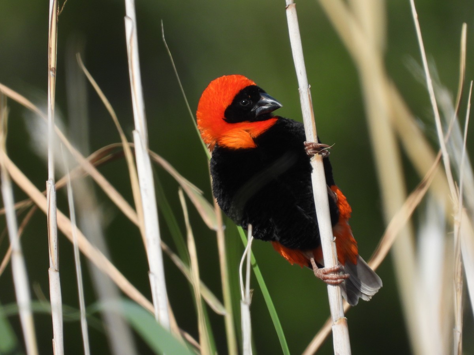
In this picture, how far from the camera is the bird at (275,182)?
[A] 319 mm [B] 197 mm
[A]
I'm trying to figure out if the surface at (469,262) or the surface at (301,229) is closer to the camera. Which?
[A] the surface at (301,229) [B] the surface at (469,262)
[B]
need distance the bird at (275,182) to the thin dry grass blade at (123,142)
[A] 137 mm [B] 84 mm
[B]
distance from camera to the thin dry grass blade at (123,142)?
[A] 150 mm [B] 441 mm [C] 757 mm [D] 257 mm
[D]
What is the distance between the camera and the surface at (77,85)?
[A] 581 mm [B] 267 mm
[B]
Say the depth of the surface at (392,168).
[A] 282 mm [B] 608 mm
[A]
